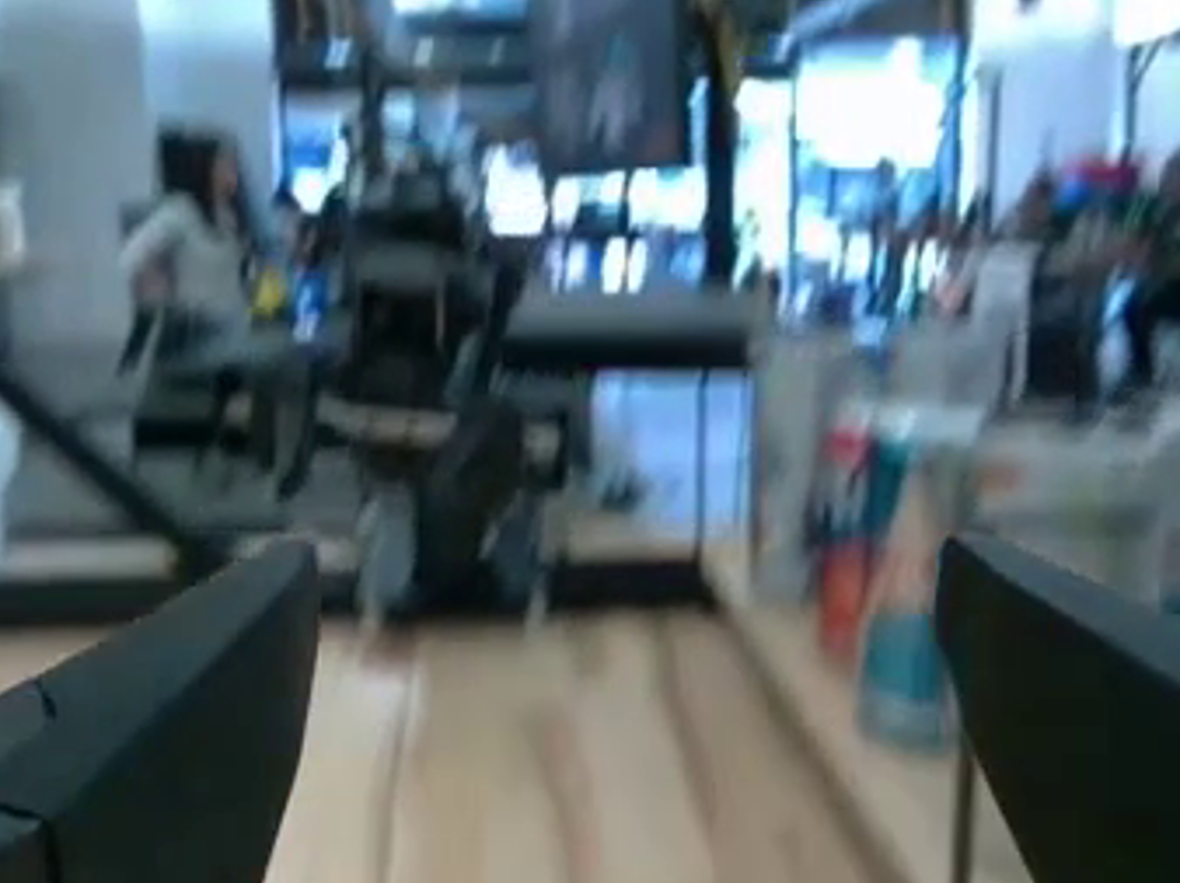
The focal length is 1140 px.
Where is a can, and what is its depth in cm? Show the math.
Location: (843, 532)
Opposite edges: (837, 657), (844, 406)
Span in the image = √((844 - 837)² + (657 - 406)²) = 251 px
Real span ≈ 12.2 cm
Depth = focal length × real span / span in the image = 1140 × 12.2 / 251 = 55.4 cm
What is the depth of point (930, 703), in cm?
46.4
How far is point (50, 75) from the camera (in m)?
4.290
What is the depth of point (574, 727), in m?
0.592
